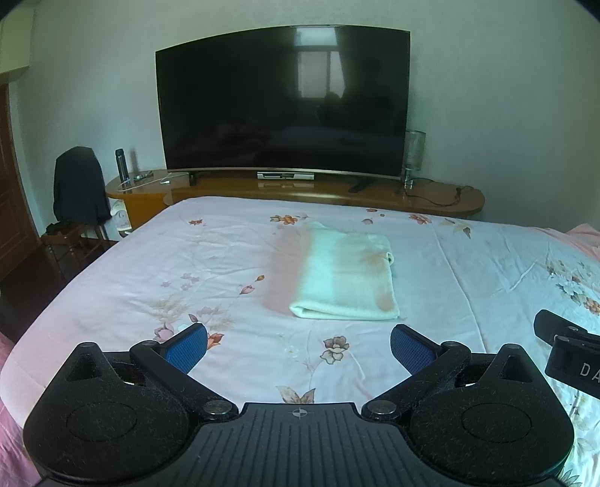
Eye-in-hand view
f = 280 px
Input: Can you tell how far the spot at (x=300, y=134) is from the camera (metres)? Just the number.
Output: 1.168
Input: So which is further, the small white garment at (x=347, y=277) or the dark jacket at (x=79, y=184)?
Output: dark jacket
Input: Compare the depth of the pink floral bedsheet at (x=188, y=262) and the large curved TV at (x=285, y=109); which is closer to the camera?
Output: pink floral bedsheet
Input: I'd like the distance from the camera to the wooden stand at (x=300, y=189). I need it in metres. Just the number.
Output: 1.239
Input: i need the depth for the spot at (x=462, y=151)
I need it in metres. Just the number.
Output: 1.254
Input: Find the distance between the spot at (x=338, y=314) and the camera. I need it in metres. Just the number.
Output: 0.451
